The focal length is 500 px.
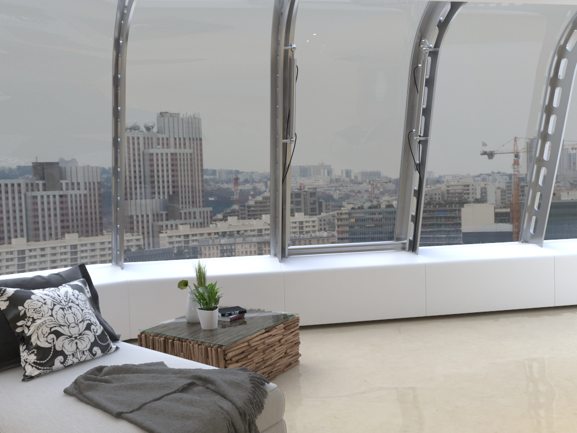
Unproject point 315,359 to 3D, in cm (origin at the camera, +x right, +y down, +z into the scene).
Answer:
(23, 123, 430)

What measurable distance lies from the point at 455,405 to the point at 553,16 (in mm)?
4024

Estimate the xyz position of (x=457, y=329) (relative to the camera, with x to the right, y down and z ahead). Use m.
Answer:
(1.70, 1.14, 5.04)

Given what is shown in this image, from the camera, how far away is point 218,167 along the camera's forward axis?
17.1ft

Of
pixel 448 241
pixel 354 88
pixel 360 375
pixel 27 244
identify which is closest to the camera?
pixel 360 375

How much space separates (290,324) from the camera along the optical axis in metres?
4.07

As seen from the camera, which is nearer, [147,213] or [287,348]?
[287,348]

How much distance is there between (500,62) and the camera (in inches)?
210

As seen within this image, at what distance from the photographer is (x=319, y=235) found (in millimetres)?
5649

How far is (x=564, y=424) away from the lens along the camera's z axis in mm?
2991

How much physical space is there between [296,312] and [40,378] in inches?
110

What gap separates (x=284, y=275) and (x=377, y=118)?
6.35 feet

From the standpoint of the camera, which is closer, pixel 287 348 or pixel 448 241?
pixel 287 348

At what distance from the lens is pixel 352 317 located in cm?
527

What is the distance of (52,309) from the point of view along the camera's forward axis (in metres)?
2.98

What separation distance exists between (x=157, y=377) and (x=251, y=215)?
2.97m

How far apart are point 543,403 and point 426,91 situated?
3.23 metres

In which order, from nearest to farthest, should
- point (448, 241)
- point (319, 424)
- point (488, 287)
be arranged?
point (319, 424) → point (488, 287) → point (448, 241)

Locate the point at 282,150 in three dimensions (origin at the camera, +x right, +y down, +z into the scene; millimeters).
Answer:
(-64, -653, 4930)

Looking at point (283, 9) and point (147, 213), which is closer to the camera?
point (283, 9)

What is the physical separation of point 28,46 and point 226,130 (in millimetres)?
1879

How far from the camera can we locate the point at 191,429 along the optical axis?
213 cm

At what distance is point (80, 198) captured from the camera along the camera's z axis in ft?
16.0
